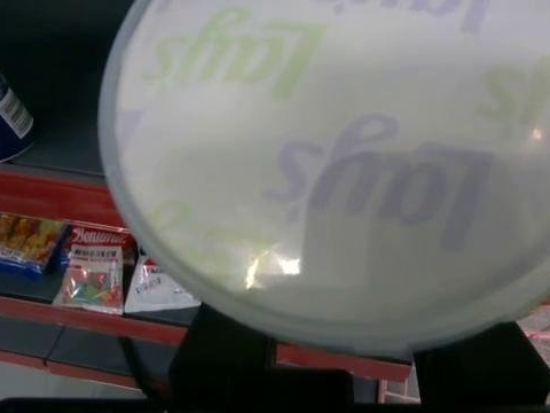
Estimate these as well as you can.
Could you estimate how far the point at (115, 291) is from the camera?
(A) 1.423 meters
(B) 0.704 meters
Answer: (B)
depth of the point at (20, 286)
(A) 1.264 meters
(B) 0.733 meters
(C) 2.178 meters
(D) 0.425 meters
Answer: (B)
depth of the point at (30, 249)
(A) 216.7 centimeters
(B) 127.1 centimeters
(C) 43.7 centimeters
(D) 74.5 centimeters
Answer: (D)
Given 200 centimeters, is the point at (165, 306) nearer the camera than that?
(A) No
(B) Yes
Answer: (B)
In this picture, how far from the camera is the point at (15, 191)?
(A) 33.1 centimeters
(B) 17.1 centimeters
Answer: (A)
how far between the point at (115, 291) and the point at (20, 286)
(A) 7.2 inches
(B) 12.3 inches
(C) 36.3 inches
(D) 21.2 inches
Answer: (A)
